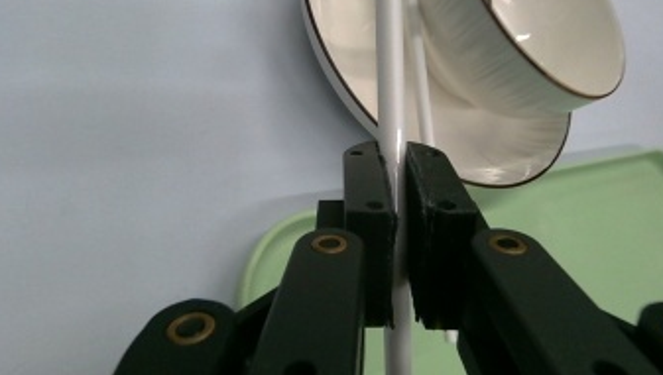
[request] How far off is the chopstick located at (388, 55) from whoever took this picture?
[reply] The camera is 114 mm from the chopstick located at (388, 55).
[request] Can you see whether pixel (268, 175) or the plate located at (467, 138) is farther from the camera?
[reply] the plate located at (467, 138)
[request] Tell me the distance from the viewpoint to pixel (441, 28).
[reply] Roughly 185 mm from the viewpoint.
